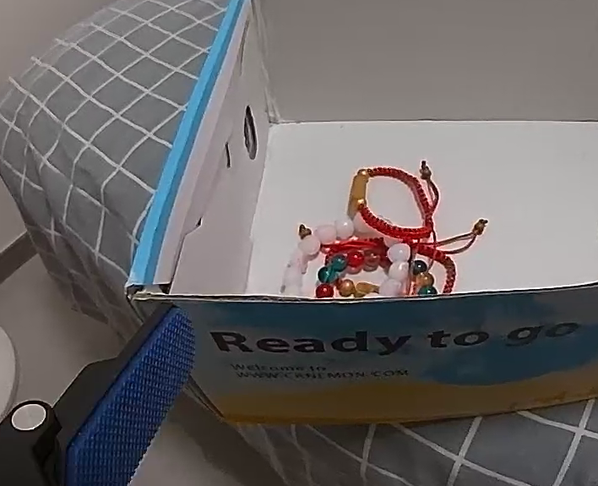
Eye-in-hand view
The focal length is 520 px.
- the point at (153,101) compared to the point at (394,274), nearer: the point at (394,274)
- 3D dist the point at (394,274) to the point at (5,235): 40 in
- the point at (398,431) z distance from camera: 10 in
- camera depth of the point at (46,283): 41 in
- range to the point at (449,229): 12 in
